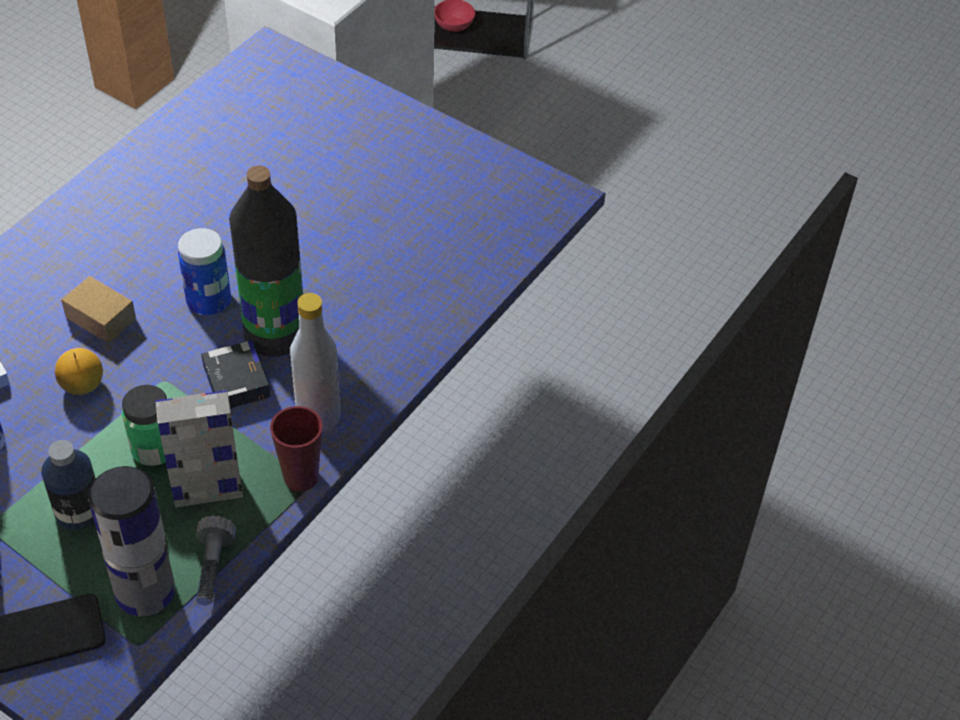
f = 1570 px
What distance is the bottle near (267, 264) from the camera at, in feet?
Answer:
6.8 ft
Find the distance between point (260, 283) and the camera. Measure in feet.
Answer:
6.9 ft
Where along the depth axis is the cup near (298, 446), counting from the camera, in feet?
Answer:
6.5 ft
